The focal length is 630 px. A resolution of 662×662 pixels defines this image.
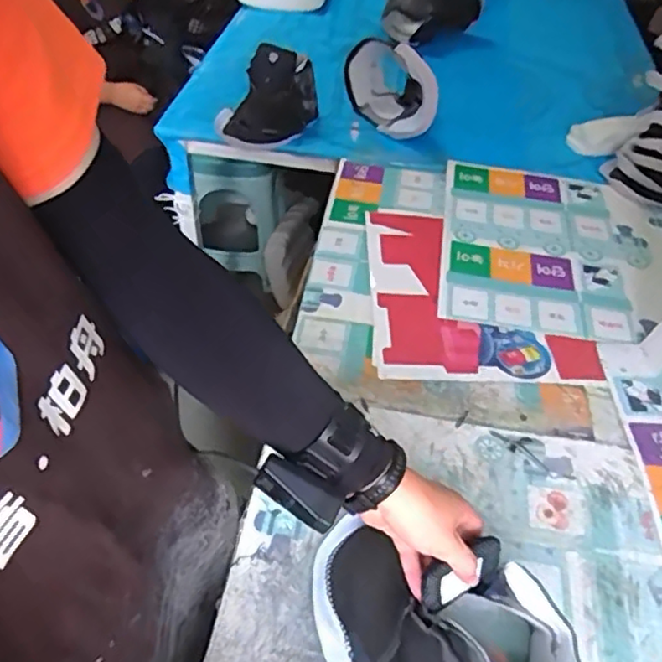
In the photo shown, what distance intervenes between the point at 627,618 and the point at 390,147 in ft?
3.268

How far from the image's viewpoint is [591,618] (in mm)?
693

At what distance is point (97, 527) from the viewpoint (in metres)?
0.412

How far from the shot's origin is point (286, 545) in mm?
730

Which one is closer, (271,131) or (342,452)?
(342,452)

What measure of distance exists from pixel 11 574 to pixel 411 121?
3.971ft

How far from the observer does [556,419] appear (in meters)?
0.886

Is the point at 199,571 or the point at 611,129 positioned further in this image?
the point at 611,129

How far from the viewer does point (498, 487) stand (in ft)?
2.620

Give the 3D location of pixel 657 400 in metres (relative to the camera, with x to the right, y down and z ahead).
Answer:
(0.473, 0.101, 0.911)

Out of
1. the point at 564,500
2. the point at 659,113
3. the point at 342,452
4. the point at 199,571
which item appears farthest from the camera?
the point at 659,113

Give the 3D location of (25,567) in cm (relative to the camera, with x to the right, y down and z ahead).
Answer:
(-16.8, 13.1, 34.7)

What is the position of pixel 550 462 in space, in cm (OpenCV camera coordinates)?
(28.9, 17.3, 83.0)

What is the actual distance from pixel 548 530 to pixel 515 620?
0.413 feet

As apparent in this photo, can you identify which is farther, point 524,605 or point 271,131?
point 271,131

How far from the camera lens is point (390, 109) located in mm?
1402

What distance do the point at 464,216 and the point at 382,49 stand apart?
0.505 meters

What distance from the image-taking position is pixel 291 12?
74.44 inches

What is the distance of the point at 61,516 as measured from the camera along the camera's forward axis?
37.0cm

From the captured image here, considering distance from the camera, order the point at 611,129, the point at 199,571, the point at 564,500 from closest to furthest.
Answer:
1. the point at 199,571
2. the point at 564,500
3. the point at 611,129

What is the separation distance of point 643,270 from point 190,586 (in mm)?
890

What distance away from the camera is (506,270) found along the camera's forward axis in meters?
1.133

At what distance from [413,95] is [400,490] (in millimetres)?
1031
